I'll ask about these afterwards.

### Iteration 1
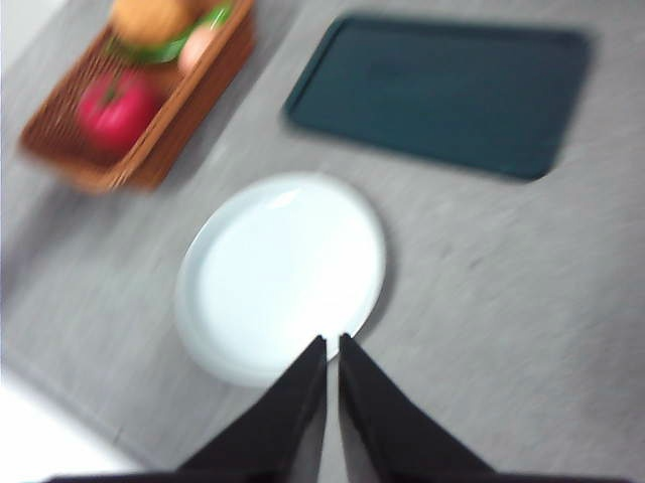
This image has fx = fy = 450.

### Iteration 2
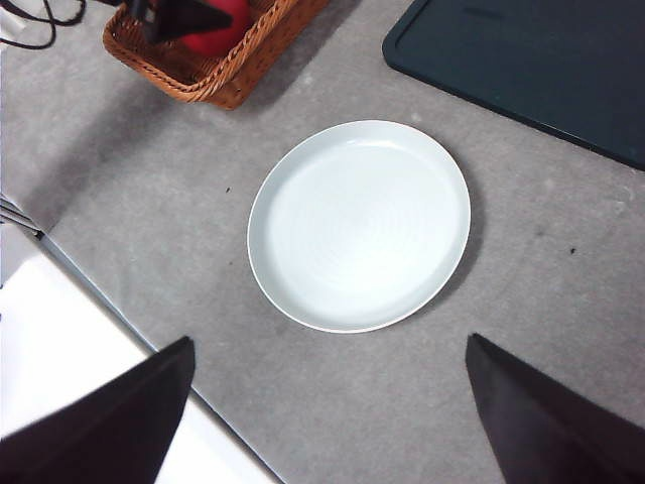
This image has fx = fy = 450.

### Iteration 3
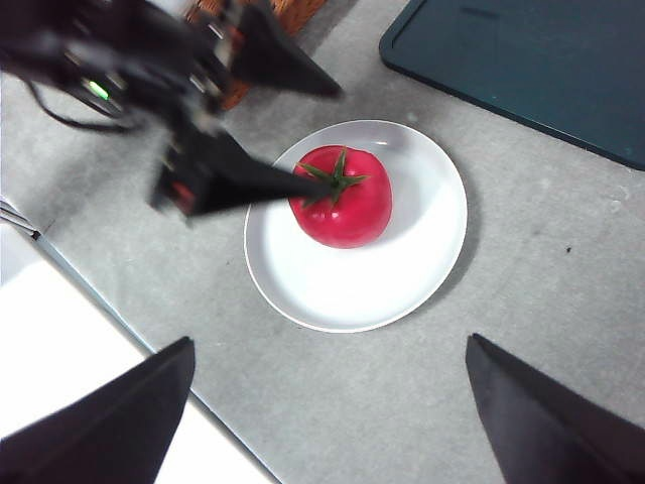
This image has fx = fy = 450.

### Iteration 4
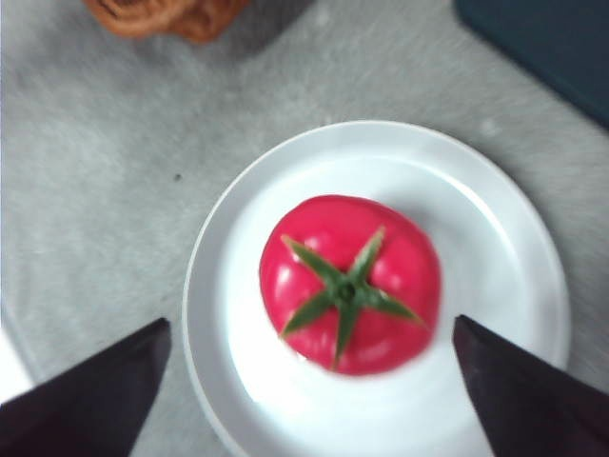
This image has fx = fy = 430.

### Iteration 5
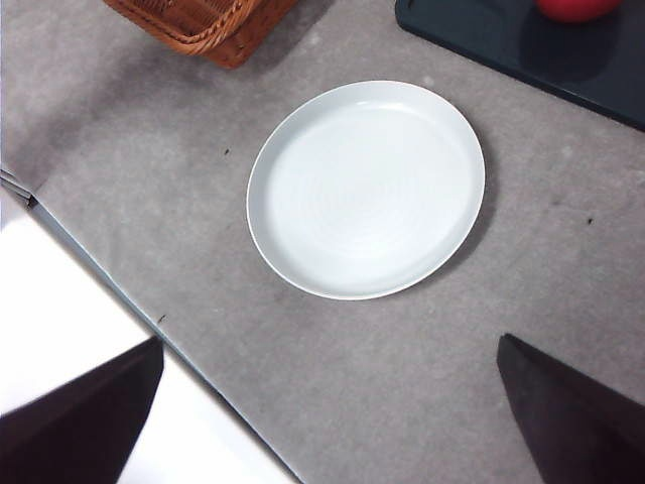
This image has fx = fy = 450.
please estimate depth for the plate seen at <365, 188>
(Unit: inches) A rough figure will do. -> 14 inches
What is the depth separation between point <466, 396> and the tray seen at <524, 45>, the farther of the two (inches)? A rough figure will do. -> 3 inches
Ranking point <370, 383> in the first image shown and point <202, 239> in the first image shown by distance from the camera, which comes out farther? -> point <202, 239> in the first image shown
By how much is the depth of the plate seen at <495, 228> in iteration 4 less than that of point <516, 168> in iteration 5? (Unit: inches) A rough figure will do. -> 5 inches
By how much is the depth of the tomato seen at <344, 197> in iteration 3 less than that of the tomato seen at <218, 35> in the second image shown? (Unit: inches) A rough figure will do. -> 5 inches
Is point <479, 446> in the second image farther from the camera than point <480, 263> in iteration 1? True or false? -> false
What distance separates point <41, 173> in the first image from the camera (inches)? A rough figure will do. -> 23 inches
